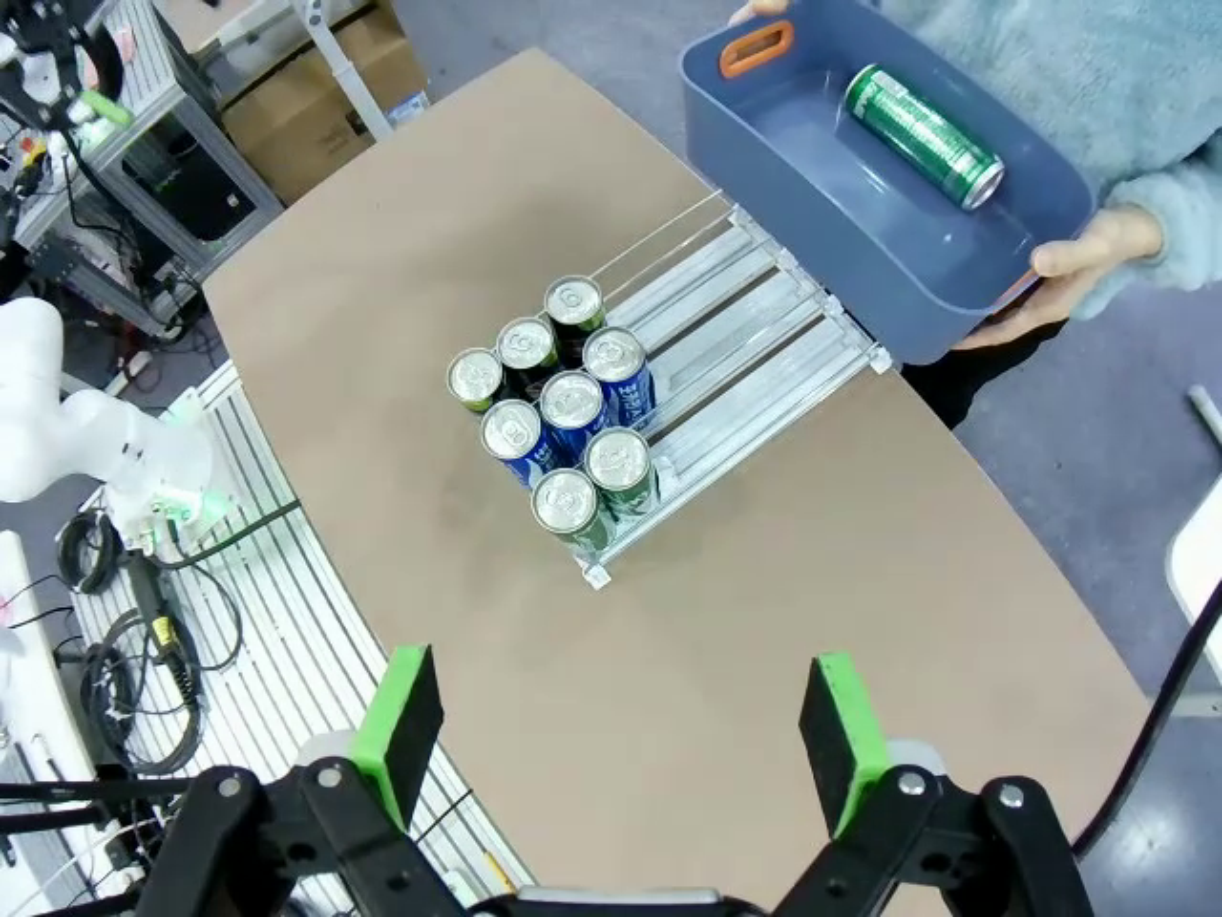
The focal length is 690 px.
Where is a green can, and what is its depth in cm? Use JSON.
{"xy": [944, 153], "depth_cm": 49.2}
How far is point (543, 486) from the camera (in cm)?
54.6
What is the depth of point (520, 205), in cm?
79.2
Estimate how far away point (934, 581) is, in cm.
61.3
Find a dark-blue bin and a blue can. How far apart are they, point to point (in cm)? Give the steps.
Dark-blue bin: at (783, 119), depth ≈ 57.7 cm
Blue can: at (516, 438), depth ≈ 55.6 cm
Difference in the image plane ≈ 38.9 cm
Depth difference = 57.7 - 55.6 = 2.1 cm
Straight-line distance = √(difference in the image plane² + depth difference²) = √(38.9² + 2.1²) = 39.0 cm
